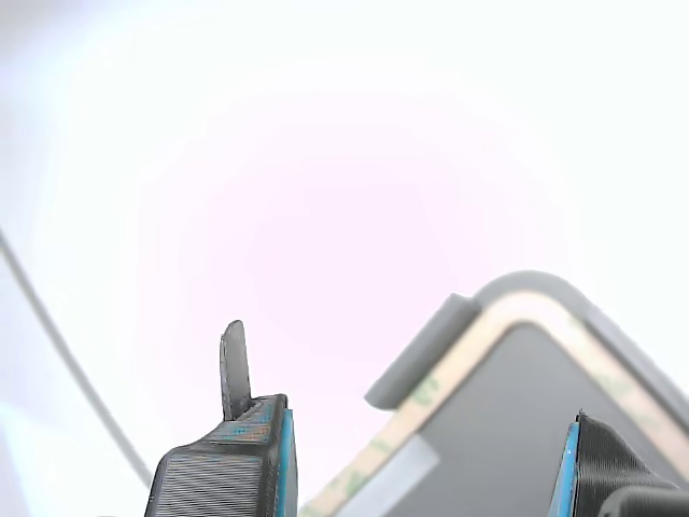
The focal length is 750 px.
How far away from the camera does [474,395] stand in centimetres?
28.7

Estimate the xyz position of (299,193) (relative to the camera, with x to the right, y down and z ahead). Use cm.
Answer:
(-3.1, -4.4, 39.9)

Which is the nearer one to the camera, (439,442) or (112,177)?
(439,442)

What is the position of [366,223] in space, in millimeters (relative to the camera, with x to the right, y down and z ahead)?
(5, -26, 379)

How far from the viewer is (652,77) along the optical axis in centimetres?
31.8

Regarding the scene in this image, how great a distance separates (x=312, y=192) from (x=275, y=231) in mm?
30

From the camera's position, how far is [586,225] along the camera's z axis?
0.328 m

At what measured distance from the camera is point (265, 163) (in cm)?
41.2

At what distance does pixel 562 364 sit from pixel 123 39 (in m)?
0.387

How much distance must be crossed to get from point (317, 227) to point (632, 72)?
7.24 inches

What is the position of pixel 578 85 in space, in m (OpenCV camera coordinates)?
(0.108, -0.092, 0.335)

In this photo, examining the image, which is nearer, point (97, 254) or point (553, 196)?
point (553, 196)

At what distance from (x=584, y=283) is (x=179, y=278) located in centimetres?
23.4

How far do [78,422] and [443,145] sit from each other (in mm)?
299

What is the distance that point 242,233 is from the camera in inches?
16.28

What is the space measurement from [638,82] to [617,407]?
15.9 cm

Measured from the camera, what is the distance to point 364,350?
370mm

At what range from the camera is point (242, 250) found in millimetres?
412

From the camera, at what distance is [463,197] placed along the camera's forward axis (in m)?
0.357

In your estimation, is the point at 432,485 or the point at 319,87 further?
the point at 319,87

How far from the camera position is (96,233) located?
18.54 inches
